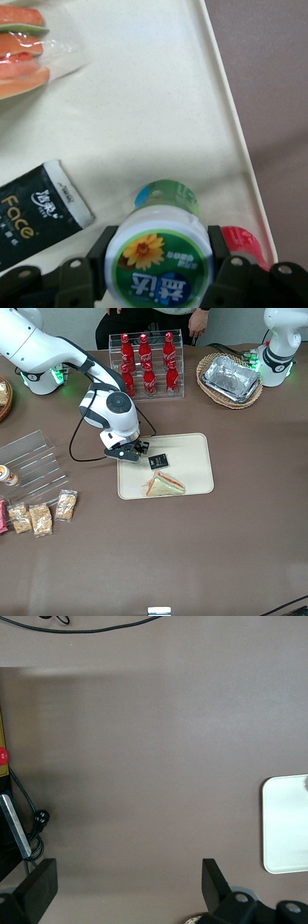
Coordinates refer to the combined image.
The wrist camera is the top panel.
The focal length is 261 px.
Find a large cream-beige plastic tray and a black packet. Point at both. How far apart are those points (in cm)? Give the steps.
Large cream-beige plastic tray: pixel (166, 106), depth ≈ 19.5 cm
Black packet: pixel (22, 215), depth ≈ 17.6 cm
Offset in the image plane ≈ 12.4 cm
Depth offset = 19.5 − 17.6 = 1.9 cm
Distance = √(offset in the image plane² + depth offset²) = √(12.4² + 1.9²) = 12.5 cm
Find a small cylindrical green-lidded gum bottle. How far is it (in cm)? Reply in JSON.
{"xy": [159, 250], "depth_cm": 12.1}
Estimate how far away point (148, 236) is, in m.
0.121
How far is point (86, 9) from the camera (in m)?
0.185
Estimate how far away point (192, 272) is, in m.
0.122
